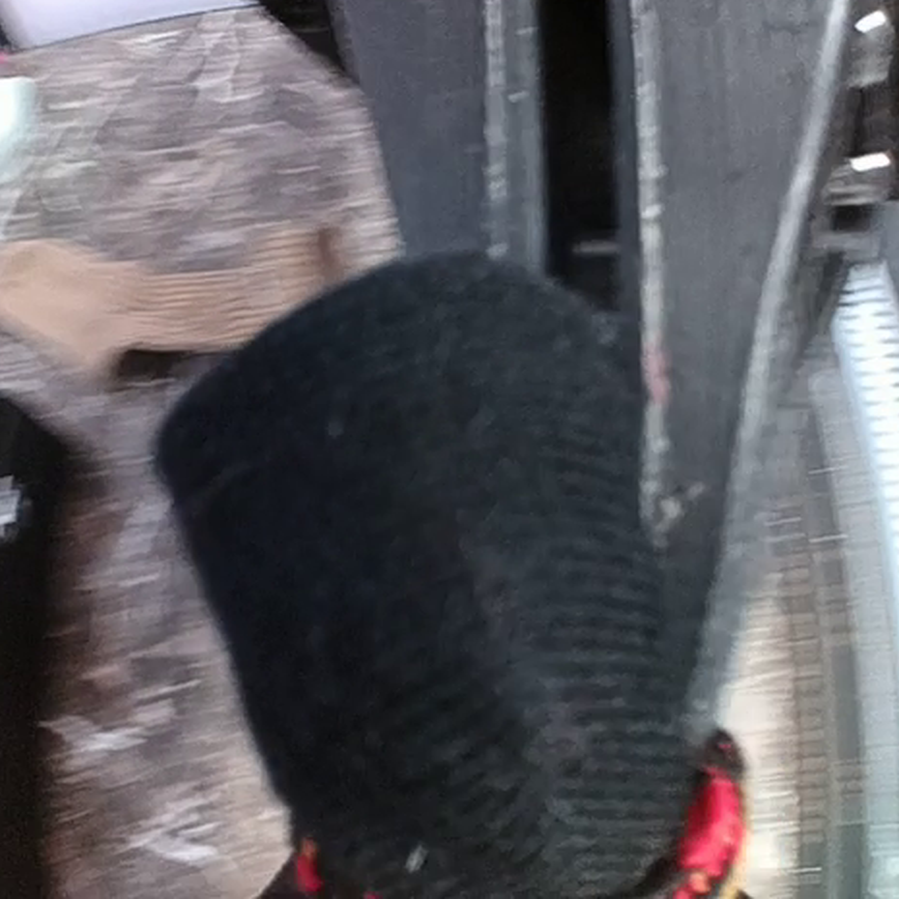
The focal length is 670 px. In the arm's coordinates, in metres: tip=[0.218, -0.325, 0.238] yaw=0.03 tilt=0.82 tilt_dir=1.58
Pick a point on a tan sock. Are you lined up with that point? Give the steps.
Tan sock: at (84, 308)
Spot straight below the gripper: (486, 733)
Error right in the picture: about -0.265 m
Error up in the picture: about 0.245 m
Picture right, in the arm's axes = (cos(yaw), sin(yaw)) = (cos(0.03), sin(0.03)) = (1.000, 0.030)
Picture up, in the arm's axes = (-sin(yaw), cos(yaw)) = (-0.030, 1.000)
Move = error right * picture right + error up * picture up = -0.265 * (1.000, 0.030) + 0.245 * (-0.030, 1.000) = (-0.272, 0.237) m
Target = tip + move = (0.218, -0.325) + (-0.272, 0.237) = (-0.054, -0.088) m
Distance to move = sqrt((-0.272)^2 + 0.237^2) = 0.361 m
Lined up (within 0.02 m)? 0.361 >= 0.02, so no
